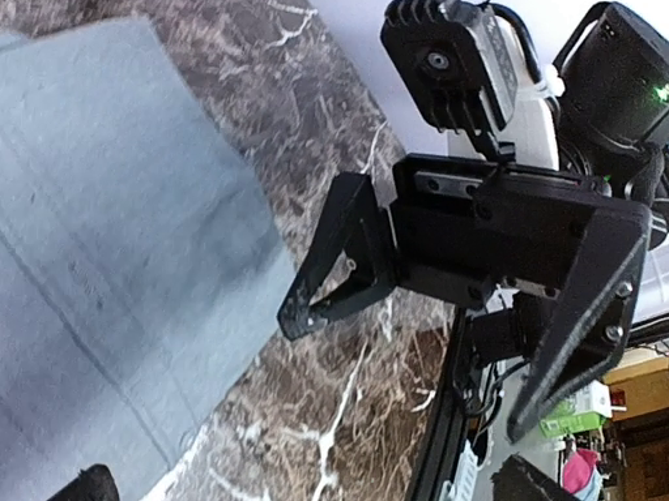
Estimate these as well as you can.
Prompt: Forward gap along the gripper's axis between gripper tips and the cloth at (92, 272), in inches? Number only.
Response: 4.8

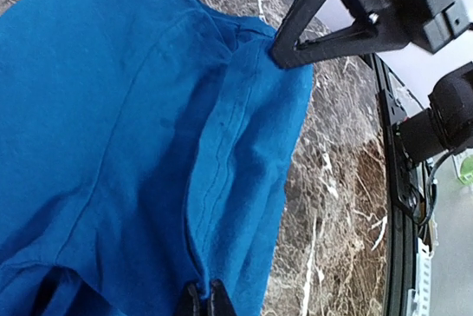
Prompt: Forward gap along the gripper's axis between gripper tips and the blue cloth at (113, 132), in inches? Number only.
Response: 3.2

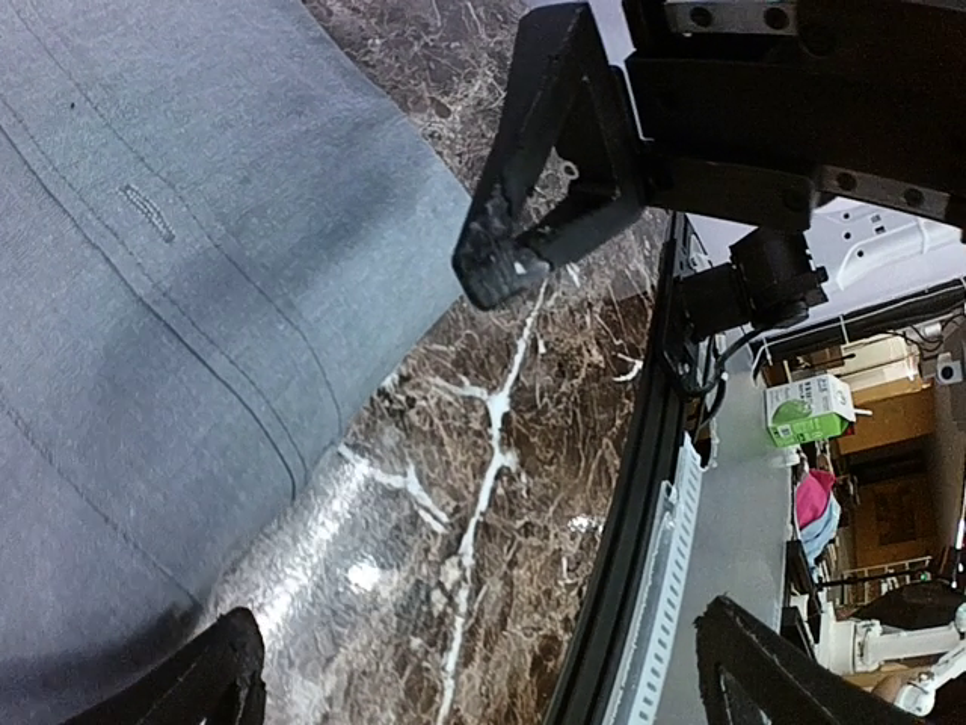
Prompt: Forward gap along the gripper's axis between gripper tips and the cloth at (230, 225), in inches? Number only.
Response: 2.5

